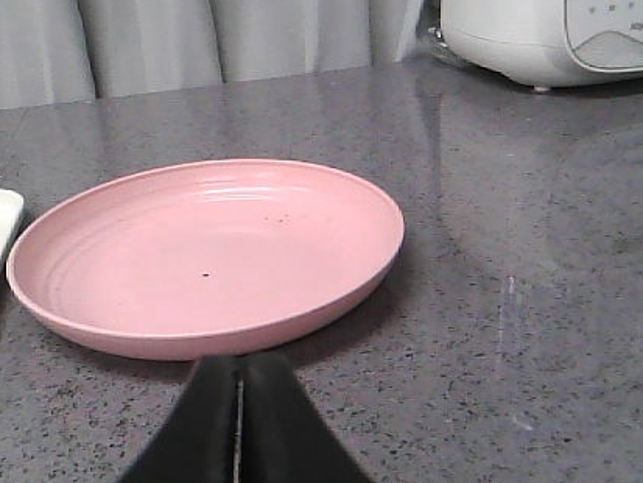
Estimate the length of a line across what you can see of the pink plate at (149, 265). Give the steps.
Actual size ≈ 18.7 cm
Edges: (10, 283), (403, 234)
Apparent size = sqrt((403 - 10)^2 + (283 - 234)^2) = 396 px
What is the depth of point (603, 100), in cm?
61.6
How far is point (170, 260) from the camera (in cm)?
41.2
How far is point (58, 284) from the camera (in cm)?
39.3
